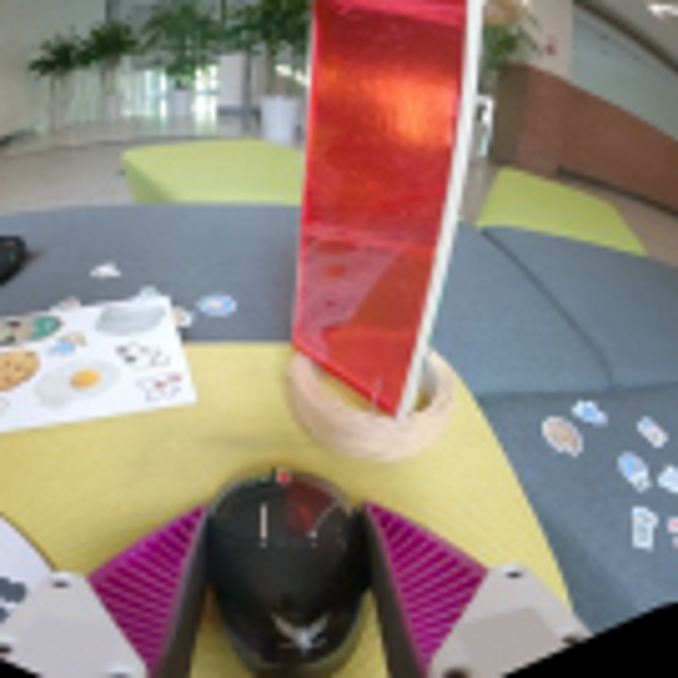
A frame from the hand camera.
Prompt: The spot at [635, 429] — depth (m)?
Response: I'd estimate 0.350m.

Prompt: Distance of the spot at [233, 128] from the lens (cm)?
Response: It's about 433.1cm away.

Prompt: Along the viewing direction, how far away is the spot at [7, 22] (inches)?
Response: Looks like 125.6in.

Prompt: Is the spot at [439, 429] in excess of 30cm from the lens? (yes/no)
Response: No.

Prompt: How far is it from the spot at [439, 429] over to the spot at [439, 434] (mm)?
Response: Just about 15mm.

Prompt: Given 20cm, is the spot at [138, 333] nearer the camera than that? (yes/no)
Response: No.

